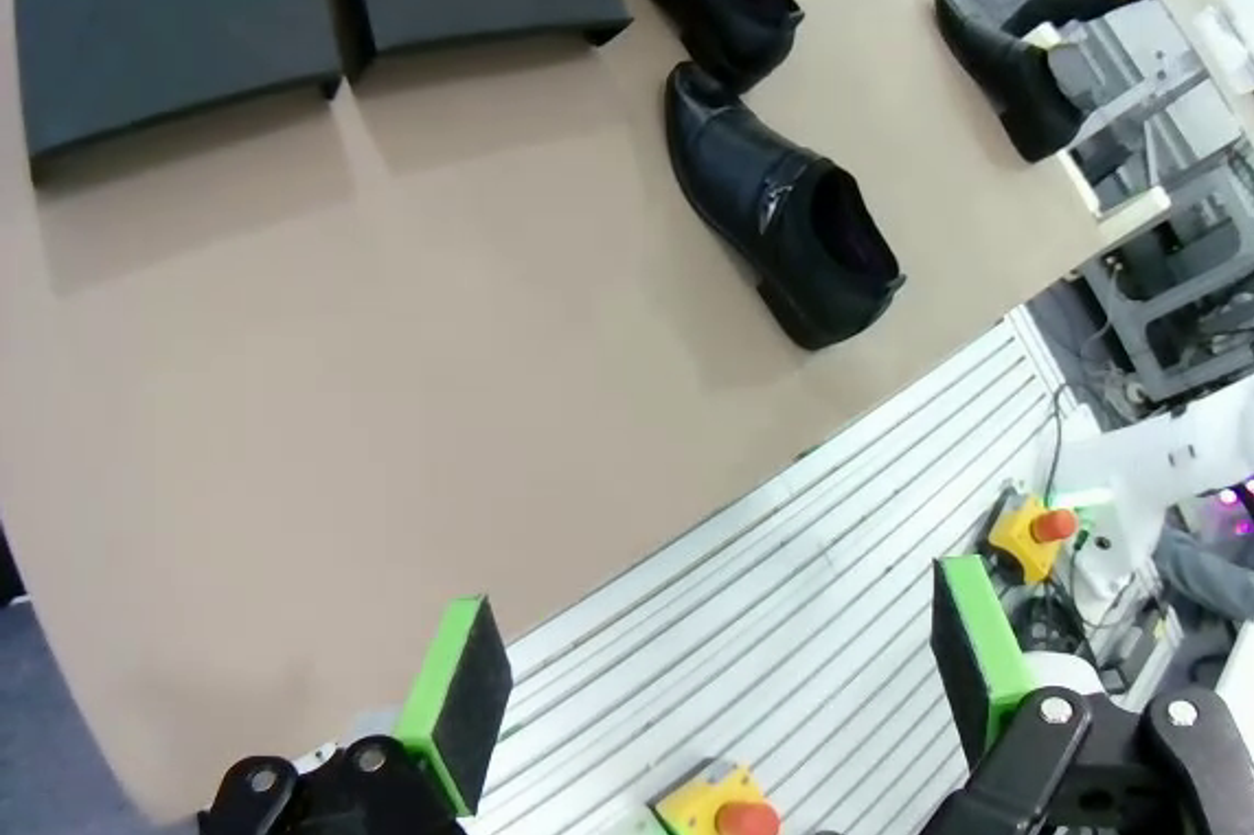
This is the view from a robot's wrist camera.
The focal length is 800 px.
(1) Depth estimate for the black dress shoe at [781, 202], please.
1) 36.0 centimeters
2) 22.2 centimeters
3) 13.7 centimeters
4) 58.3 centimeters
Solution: 4)
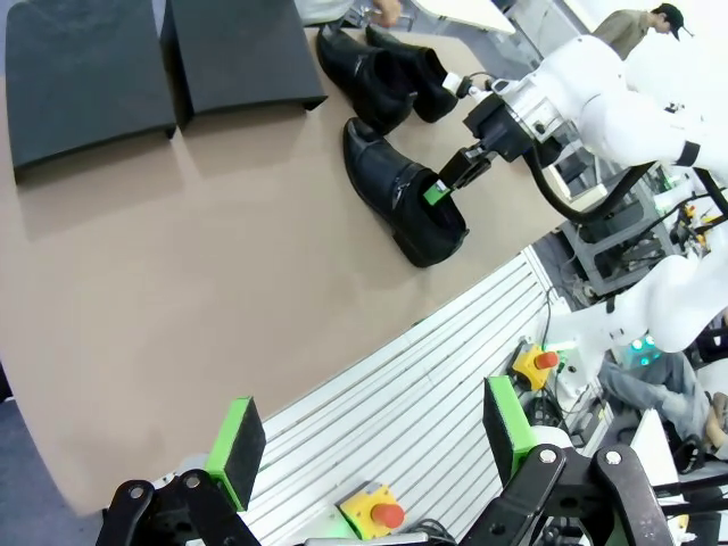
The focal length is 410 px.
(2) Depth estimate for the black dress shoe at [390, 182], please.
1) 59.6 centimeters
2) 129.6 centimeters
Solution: 1)
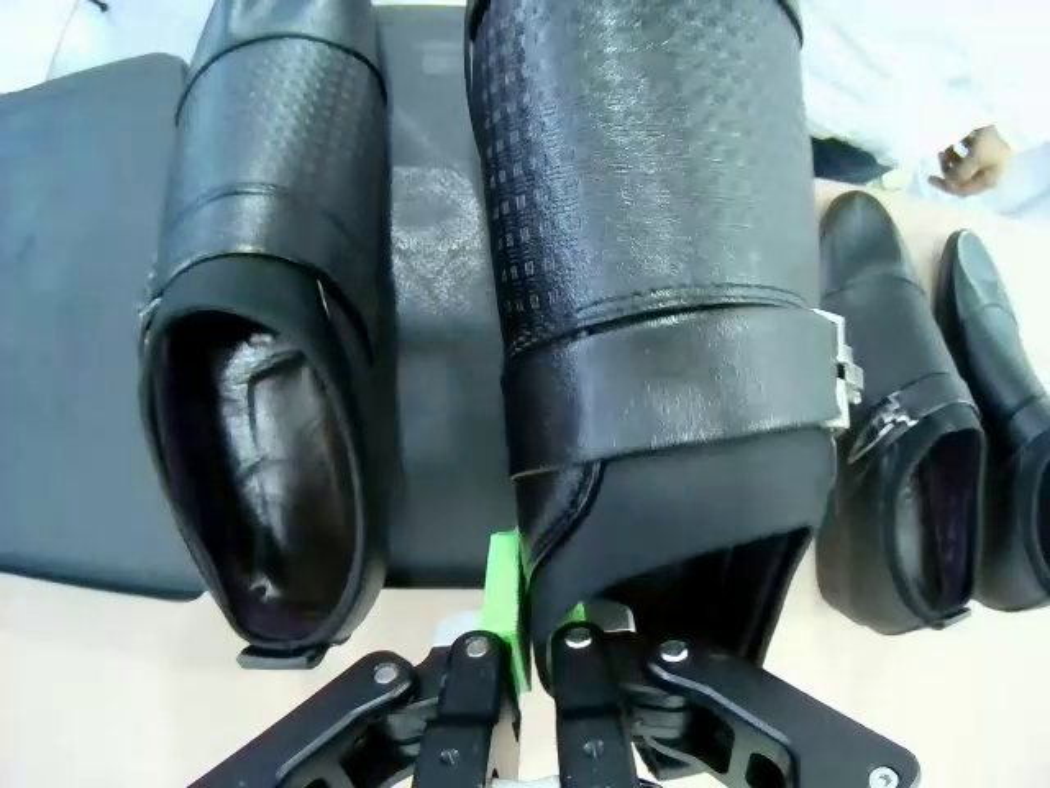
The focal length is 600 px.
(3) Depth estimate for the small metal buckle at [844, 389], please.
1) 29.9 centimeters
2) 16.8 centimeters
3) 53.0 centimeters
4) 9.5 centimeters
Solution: 4)
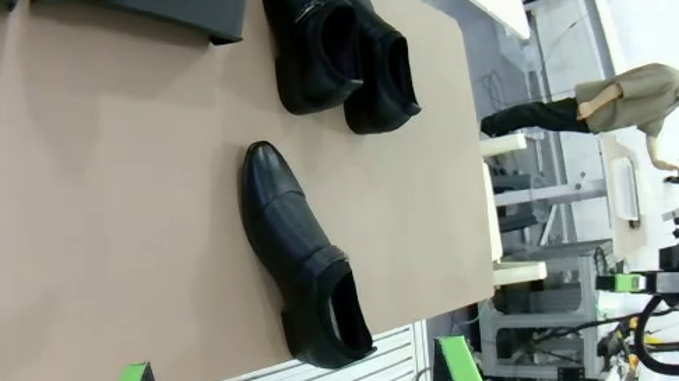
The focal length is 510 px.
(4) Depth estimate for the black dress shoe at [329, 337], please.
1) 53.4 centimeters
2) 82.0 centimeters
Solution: 1)
